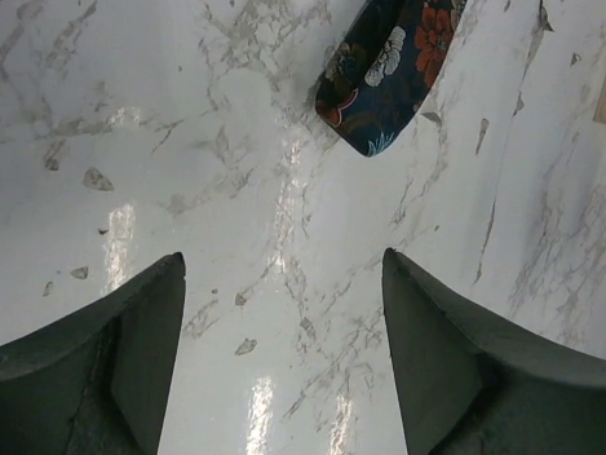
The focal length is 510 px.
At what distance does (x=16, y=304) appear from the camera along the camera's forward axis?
16.8cm

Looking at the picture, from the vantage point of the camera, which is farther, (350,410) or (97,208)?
(350,410)

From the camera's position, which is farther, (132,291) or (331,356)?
(331,356)

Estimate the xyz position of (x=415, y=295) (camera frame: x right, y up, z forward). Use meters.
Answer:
(0.024, -0.014, 0.110)

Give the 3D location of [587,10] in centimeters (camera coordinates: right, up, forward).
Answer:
(18.0, 13.7, 31.6)

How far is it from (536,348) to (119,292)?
8.2 centimetres

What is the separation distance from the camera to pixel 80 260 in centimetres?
17.6

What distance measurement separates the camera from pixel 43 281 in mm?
170

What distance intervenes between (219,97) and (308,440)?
192mm

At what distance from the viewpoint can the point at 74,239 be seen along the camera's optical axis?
0.172 meters

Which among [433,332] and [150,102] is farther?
[150,102]

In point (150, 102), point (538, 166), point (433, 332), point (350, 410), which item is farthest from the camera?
point (538, 166)

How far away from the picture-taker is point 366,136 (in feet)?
0.674

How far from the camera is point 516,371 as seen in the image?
0.225ft

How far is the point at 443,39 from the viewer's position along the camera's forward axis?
21.2 centimetres

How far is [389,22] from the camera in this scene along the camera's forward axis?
20.9cm

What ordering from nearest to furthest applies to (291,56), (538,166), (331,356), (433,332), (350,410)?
(433,332)
(291,56)
(331,356)
(350,410)
(538,166)

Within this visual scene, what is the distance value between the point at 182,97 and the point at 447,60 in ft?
0.473

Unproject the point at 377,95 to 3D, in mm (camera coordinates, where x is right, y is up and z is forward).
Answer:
(29, 52, 197)

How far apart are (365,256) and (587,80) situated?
8.38 inches

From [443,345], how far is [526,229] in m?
0.290

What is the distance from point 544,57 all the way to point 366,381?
221mm

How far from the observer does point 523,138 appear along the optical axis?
31.7cm
